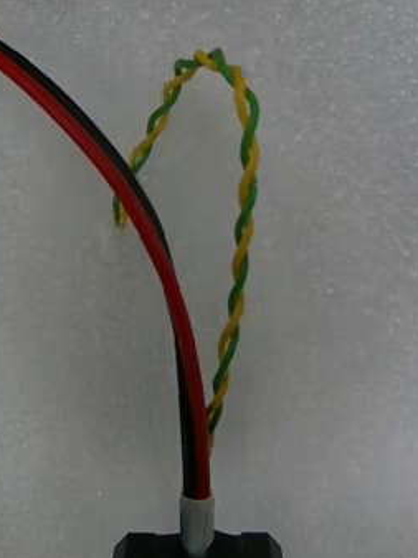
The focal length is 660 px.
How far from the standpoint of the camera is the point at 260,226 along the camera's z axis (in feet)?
0.336

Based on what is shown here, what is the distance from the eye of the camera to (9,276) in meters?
0.110

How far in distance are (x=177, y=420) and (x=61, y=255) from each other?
0.116 feet

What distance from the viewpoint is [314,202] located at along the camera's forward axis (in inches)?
3.94

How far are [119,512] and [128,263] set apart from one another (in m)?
0.050

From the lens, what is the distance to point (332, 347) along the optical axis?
108 mm

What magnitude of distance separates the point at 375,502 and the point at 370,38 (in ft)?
0.258

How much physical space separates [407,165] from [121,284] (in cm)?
4.9

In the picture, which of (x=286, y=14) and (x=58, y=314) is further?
(x=58, y=314)

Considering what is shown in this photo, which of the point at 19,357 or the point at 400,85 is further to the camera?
the point at 19,357

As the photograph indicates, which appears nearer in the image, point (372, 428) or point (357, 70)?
point (357, 70)

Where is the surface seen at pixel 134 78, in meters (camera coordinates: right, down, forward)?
(-0.011, -0.030, 0.096)

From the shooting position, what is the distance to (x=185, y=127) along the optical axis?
9.8cm

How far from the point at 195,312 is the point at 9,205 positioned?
35 millimetres

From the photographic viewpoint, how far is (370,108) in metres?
0.094

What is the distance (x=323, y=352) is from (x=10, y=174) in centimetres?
5.9

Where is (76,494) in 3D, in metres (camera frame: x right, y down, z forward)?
(-0.025, 0.040, 0.125)

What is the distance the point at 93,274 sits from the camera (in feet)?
0.355

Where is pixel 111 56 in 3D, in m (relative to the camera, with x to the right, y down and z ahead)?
(-0.015, -0.033, 0.095)

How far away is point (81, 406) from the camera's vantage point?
11.8 centimetres

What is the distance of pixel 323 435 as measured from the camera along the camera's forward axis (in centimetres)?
11.4
